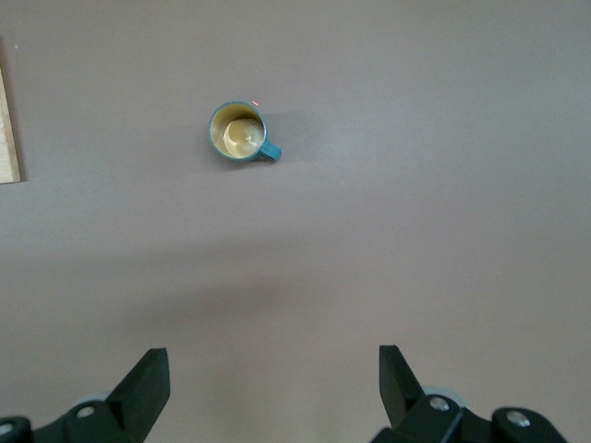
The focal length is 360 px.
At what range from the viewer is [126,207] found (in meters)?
0.616

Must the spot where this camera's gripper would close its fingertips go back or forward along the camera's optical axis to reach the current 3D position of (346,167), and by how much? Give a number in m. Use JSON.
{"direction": "forward", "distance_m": 0.444}

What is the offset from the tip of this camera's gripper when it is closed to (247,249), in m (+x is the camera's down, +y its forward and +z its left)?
(-0.013, 0.458, 0.076)

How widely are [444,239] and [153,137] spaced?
0.529 metres

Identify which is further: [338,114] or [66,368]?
[66,368]

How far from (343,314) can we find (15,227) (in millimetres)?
596

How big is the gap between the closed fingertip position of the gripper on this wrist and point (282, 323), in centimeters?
48.6

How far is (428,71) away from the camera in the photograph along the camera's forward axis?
0.591m

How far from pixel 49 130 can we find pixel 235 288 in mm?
417

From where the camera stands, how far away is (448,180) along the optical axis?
60.8cm

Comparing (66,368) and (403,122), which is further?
(66,368)

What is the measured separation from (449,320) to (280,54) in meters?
0.544

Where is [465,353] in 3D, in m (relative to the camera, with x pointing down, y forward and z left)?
(0.236, 0.638, -0.302)

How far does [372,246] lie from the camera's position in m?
0.620

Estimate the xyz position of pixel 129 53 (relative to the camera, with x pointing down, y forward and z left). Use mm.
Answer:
(-282, 591, 281)

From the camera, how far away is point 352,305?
0.630 metres

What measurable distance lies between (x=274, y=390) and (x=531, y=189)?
57.4cm

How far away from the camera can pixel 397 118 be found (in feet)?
1.964

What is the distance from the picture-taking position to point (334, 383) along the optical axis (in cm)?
64.5

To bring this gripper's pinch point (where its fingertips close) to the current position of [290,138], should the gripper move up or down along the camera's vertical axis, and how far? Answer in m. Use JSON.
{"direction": "up", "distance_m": 0.202}

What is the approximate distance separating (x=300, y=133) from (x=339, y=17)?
19.8cm

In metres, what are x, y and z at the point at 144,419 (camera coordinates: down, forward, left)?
(0.071, 0.127, 0.055)

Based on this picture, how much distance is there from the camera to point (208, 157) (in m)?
0.607

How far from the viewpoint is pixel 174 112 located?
600mm
